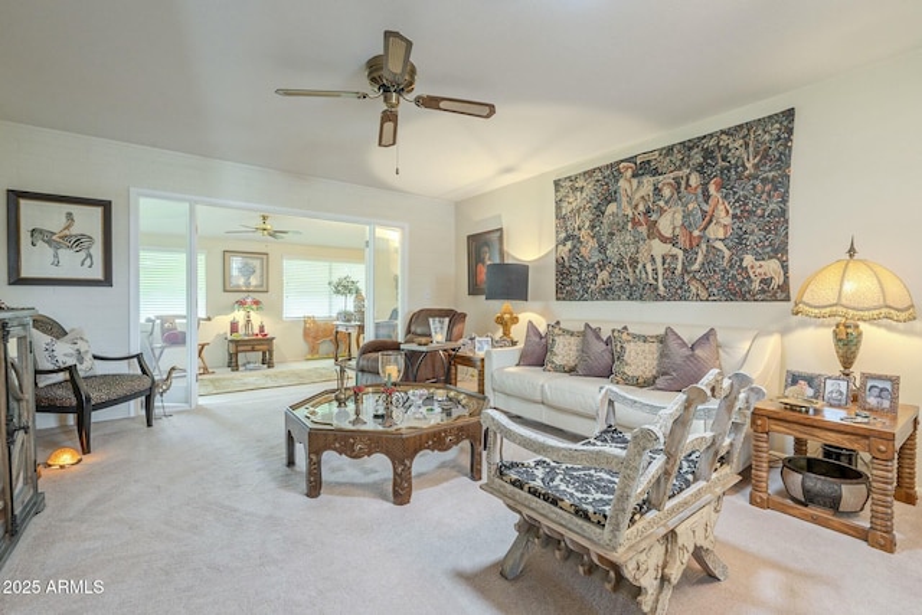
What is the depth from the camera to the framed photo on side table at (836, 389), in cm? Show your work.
Opposite edges: (836, 376), (836, 407)
Real size across the line of sight: about 16.8 cm
Apparent size = 407 - 376 = 31 px
Focal length: about 420 px
Depth = focal length * real size / apparent size = 420 * 16.8 / 31 = 227.6 cm
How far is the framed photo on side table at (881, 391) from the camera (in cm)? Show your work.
Opposite edges: (858, 393), (899, 393)
Real size across the line of sight: about 20.8 cm
Apparent size = 899 - 858 = 41 px
Depth = focal length * real size / apparent size = 420 * 20.8 / 41 = 213.1 cm
